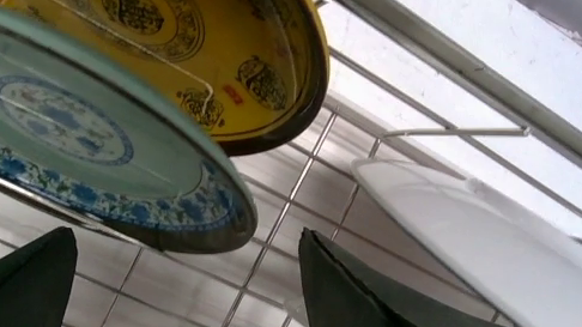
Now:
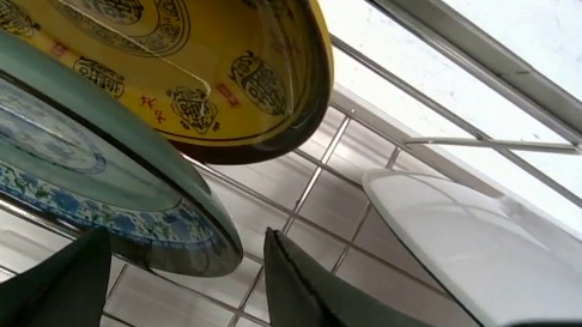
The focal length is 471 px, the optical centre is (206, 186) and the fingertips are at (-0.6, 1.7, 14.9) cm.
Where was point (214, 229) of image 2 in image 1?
[229, 208]
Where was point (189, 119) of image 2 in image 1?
[197, 117]
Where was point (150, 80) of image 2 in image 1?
[163, 83]
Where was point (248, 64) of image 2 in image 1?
[253, 66]
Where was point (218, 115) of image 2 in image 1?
[223, 113]
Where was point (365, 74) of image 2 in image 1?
[348, 77]
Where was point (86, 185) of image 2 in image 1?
[107, 177]
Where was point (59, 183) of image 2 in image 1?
[80, 178]
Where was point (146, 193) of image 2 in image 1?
[166, 180]
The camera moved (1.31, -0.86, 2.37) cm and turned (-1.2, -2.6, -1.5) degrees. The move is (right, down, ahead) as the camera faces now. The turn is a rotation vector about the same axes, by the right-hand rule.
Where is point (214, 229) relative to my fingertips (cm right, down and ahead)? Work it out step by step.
In image 1: (229, 208)
Lens distortion: small
Without the rotation = (229, 208) rotated by (1.2, 2.6, 1.5) degrees = (250, 199)
Disparity in x = 250 - 214 = 36 px
Pixels from centre = 250 - 206 = 44 px
Depth = (focal length * move right - pixels from centre * move ahead) / disparity = (471 * 1.31 - 44 * 2.37) / 36 = (617.01 - 104.28) / 36 = 512.73 / 36 = 14.2 cm
Right of the camera = (x - centre x) * depth / focal length = (214 - 206) * 14.2 / 471 = 0.2 cm
Down from the camera = (y - centre y) * depth / focal length = (229 - 186) * 14.2 / 471 = 1.3 cm
From the fingertips = (right, down, depth) - fingertips = (0.2, 1.3, 14.2) - (-0.6, 1.7, 14.9) = (0.8, -0.4, -0.7) cm
If I closed now, would that point be between the fingertips? yes
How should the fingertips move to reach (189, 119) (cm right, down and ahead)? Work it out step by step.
In image 1: (197, 117)
Lens distortion: small
Without the rotation = (197, 117) rotated by (1.2, 2.6, 1.5) degrees = (220, 107)
Disparity in x = 220 - 189 = 31 px
Pixels from centre = 220 - 206 = 14 px
Depth = (focal length * move right - pixels from centre * move ahead) / disparity = (471 * 1.31 - 14 * 2.37) / 31 = (617.01 - 33.18) / 31 = 583.83 / 31 = 18.8 cm
Right of the camera = (x - centre x) * depth / focal length = (189 - 206) * 18.8 / 471 = -0.7 cm
Down from the camera = (y - centre y) * depth / focal length = (119 - 186) * 18.8 / 471 = -2.7 cm
From the fingertips = (right, down, depth) - fingertips = (-0.7, -2.7, 18.8) - (-0.6, 1.7, 14.9) = (-0.1, -4.4, 3.9) cm
If I closed now, would that point be between the fingertips? no
